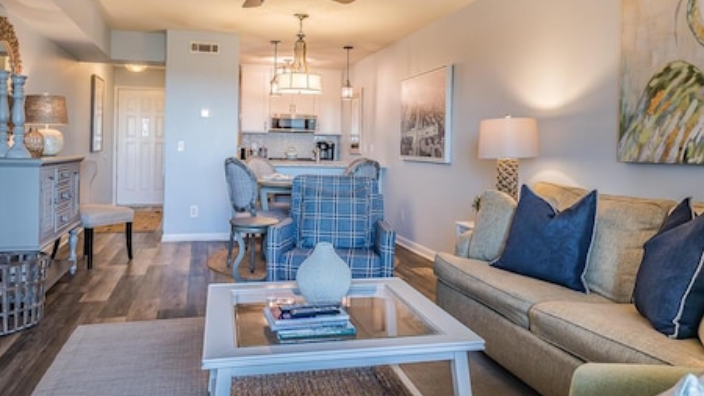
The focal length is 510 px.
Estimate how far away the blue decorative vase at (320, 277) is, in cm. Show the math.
Edge pixels: (323, 242), (323, 304)
True size ≈ 25.3 cm
Apparent size = 304 - 242 = 62 px
Distance = focal length · true size / apparent size = 510 · 25.3 / 62 = 208.1 cm
